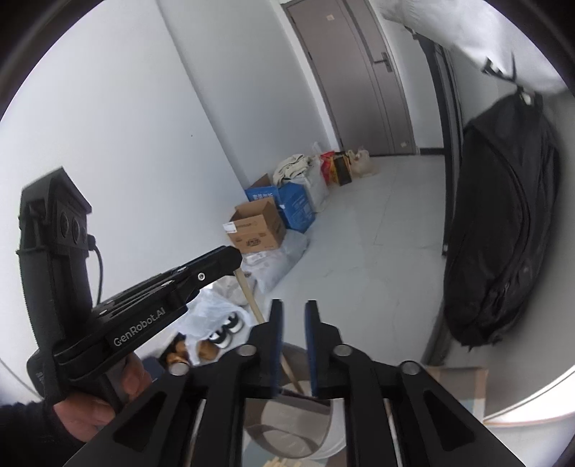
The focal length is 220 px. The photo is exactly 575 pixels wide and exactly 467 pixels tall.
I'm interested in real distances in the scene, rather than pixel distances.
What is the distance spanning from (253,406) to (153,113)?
1.194 metres

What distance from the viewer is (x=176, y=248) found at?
0.989 metres

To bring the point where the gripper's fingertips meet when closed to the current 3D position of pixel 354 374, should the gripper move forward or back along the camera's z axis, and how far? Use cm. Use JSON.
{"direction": "back", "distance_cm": 6.9}

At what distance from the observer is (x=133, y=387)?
0.094m

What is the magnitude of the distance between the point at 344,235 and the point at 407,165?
1085mm

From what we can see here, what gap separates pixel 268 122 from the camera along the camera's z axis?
1458 millimetres

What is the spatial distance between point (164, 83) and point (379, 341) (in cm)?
154.3

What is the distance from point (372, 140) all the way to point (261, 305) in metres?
1.986

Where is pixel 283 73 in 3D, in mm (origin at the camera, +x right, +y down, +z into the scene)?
(-97, -1553, 1499)

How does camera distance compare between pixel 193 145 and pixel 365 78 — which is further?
pixel 365 78

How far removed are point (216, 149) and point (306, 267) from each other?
83.3cm

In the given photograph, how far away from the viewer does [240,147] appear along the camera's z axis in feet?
4.219

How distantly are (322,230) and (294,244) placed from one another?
0.831 ft

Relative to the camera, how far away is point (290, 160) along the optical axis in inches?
54.32

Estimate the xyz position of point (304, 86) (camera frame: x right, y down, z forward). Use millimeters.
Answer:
(102, -1628, 1768)

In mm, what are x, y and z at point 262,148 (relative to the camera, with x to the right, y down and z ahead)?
(-226, -711, 1436)

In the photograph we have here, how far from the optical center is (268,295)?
1097 millimetres

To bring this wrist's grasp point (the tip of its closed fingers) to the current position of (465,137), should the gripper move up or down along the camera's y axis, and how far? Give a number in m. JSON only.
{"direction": "up", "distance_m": 0.221}

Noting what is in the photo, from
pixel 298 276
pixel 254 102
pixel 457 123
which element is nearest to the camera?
pixel 457 123

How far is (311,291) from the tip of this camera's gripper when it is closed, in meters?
0.913

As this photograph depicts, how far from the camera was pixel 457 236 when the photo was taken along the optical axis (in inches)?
13.87

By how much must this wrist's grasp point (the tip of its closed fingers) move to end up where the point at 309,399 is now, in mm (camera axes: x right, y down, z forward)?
(13, 101, 41)

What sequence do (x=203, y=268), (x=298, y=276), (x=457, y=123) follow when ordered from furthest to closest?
(x=298, y=276), (x=457, y=123), (x=203, y=268)

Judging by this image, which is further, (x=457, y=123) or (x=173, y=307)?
(x=457, y=123)

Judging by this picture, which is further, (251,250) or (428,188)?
(428,188)

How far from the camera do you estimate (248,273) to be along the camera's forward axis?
1.228m

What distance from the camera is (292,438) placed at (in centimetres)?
17.4
